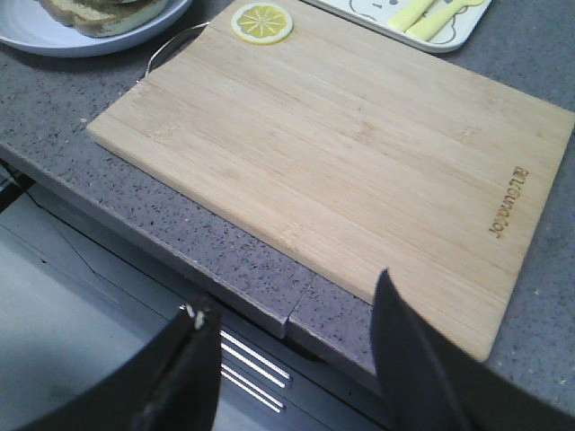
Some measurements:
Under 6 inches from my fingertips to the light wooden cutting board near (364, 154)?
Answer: no
